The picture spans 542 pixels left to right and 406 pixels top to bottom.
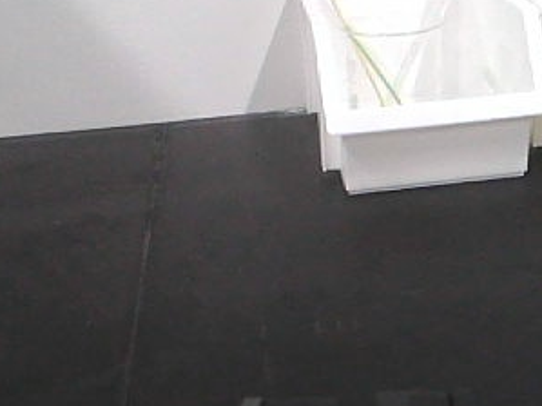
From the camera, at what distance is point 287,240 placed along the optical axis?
0.569 meters

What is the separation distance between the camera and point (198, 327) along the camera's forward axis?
1.587 feet

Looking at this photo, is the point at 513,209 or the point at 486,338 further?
the point at 513,209

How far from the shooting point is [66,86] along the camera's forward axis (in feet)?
2.614

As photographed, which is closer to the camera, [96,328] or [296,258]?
[96,328]

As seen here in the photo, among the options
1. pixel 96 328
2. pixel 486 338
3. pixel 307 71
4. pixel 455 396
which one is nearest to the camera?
pixel 455 396

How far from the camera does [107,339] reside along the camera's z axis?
0.484 meters

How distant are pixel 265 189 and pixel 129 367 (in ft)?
0.729

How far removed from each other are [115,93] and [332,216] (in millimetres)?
292

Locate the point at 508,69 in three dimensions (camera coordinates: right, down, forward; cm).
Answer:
(17.0, -9.5, 62.9)

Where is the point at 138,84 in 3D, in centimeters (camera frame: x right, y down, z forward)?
(-11.4, -10.3, 80.0)

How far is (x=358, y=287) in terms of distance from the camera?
504mm

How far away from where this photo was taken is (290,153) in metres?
0.709

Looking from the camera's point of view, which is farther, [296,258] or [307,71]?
[307,71]

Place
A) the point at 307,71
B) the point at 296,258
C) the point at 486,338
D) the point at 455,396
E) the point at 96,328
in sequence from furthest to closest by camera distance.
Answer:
the point at 307,71
the point at 296,258
the point at 96,328
the point at 486,338
the point at 455,396

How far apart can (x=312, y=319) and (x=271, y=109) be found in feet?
1.201

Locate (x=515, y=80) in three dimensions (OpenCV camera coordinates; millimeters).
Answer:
(171, -86, 615)

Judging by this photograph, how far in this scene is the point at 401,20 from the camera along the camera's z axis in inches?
30.63

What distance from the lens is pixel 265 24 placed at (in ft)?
2.569

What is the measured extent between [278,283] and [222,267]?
0.044m

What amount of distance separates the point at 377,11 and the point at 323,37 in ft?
0.641

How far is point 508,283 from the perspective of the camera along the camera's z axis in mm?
489

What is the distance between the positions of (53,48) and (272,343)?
1.383ft
